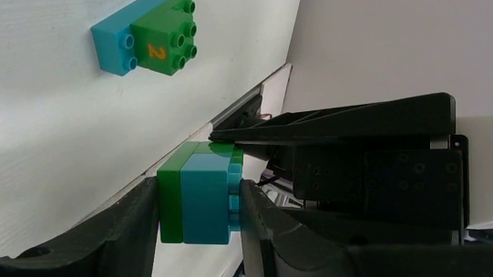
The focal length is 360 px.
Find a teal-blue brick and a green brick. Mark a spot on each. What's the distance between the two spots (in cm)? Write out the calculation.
Teal-blue brick: at (112, 35), depth ≈ 22.0 cm
Green brick: at (169, 173), depth ≈ 14.0 cm
Offset in the image plane ≈ 9.2 cm
Depth offset = 22.0 - 14.0 = 8.0 cm
Distance = √(offset in the image plane² + depth offset²) = √(9.2² + 8.0²) = 12.2 cm
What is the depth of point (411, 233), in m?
0.179
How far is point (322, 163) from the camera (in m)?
0.233
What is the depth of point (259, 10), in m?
0.502
